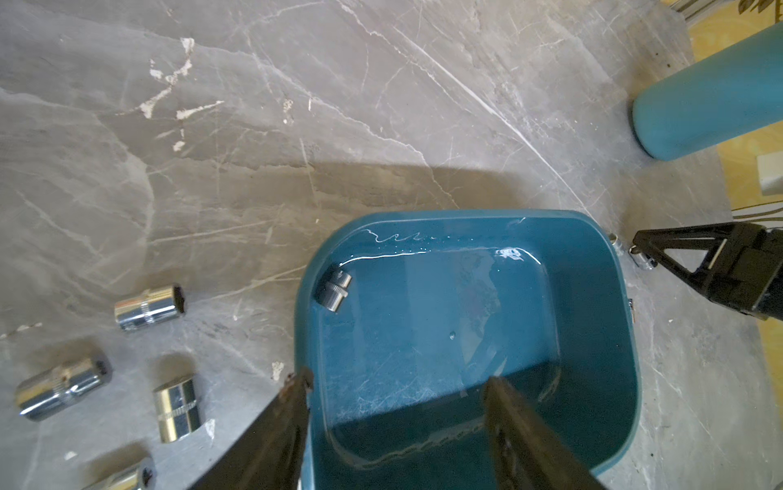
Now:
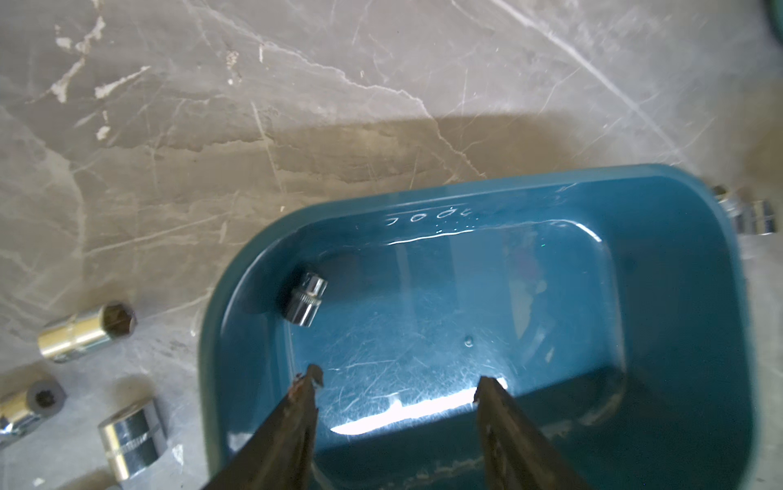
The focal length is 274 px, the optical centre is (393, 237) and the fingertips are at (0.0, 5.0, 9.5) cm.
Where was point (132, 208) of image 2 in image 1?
[195, 208]
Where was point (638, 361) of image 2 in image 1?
[568, 357]
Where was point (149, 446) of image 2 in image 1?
[194, 413]
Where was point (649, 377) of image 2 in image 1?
[575, 369]
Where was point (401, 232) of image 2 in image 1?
[408, 246]
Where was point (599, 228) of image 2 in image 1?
[540, 256]
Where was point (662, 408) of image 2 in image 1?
[585, 387]
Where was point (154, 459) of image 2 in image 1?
[198, 425]
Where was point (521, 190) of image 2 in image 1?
[491, 218]
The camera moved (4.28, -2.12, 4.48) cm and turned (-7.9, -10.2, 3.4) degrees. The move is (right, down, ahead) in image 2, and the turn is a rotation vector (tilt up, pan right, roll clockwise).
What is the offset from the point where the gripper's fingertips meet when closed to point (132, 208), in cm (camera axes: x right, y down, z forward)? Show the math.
Match in image 1: (195, 208)
Lens distortion: small
Corrected for the turn = (195, 208) rotated by (7.9, 10.2, -3.4) degrees = (256, 184)
Shift in x = 256 - 132 = 124 px
Pixels from centre = 256 - 393 = -137 px
Depth = (focal length × move right - pixels from centre × move ahead) / shift = (274 × 4.28 - (-137) × 4.48) / 124 = (1172.72 - (-613.76)) / 124 = 1786.48 / 124 = 14.4 cm
Right of the camera = (x - centre x) × depth / focal length = (132 - 393) × 14.4 / 274 = -13.7 cm
Down from the camera = (y - centre y) × depth / focal length = (208 - 237) × 14.4 / 274 = -1.5 cm
Offset = (right, down, depth) - fingertips = (-13.7, -1.5, 14.4) - (0.0, 5.0, 9.5) = (-13.7, -6.5, 4.9) cm
Would closing now pinch that exact spot? no
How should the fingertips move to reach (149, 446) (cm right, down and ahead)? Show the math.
Match in image 1: (194, 413)
Lens distortion: small
Corrected for the turn = (194, 413) rotated by (7.9, 10.2, -3.4) degrees = (279, 358)
Shift in x = 279 - 149 = 130 px
Pixels from centre = 279 - 393 = -114 px
Depth = (focal length × move right - pixels from centre × move ahead) / shift = (274 × 4.28 - (-114) × 4.48) / 130 = (1172.72 - (-510.72)) / 130 = 1683.44 / 130 = 12.9 cm
Right of the camera ≈ -11.5 cm
Down from the camera ≈ 9.2 cm
Offset = (right, down, depth) - fingertips = (-11.5, 9.2, 12.9) - (0.0, 5.0, 9.5) = (-11.5, 4.2, 3.4) cm
Would closing now pinch that exact spot? no
